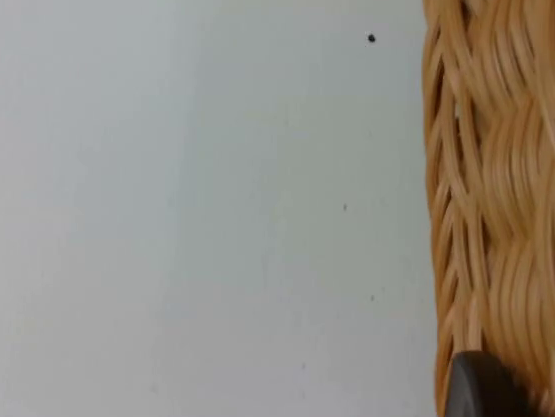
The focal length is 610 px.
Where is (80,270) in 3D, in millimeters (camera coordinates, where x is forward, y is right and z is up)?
(160, -51, -16)

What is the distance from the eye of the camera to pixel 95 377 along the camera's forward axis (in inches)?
6.21

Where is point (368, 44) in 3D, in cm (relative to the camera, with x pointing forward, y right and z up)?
(18.3, 2.7, 4.9)

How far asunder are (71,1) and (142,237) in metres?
0.066

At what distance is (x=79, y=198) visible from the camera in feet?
0.532

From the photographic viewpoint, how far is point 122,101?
0.168 meters

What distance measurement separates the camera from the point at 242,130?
6.88 inches

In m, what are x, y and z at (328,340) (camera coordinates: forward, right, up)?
(0.170, 0.014, -0.037)

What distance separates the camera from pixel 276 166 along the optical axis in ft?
0.576

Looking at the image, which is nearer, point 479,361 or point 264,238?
point 479,361

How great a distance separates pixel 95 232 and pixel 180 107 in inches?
1.62

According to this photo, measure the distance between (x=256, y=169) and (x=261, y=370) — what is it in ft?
0.183

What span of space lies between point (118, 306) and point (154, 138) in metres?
0.046

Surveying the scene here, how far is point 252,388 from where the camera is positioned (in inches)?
6.55

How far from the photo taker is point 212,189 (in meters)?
0.171

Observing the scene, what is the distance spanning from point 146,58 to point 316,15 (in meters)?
0.052

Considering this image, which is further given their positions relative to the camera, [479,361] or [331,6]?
[331,6]

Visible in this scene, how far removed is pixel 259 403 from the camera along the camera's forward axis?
16.6cm

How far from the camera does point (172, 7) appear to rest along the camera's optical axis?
0.175 m

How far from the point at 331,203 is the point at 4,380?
3.77 inches
